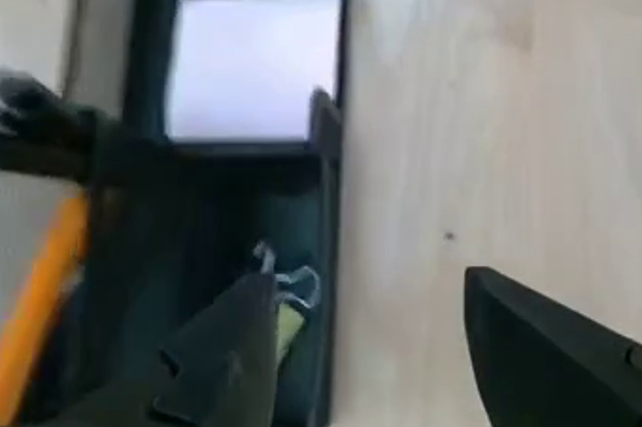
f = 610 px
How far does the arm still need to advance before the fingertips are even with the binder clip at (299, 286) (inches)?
About 4.7 inches.
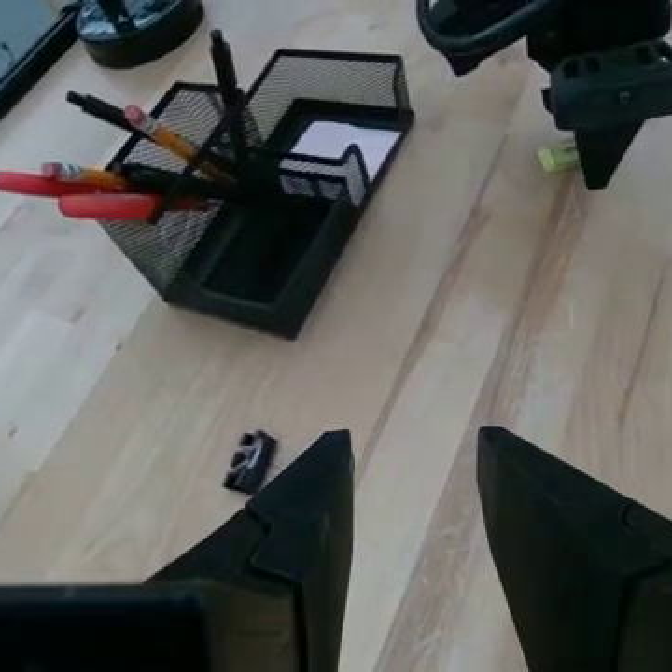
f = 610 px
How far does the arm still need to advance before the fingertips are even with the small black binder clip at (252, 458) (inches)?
About 7.4 inches.
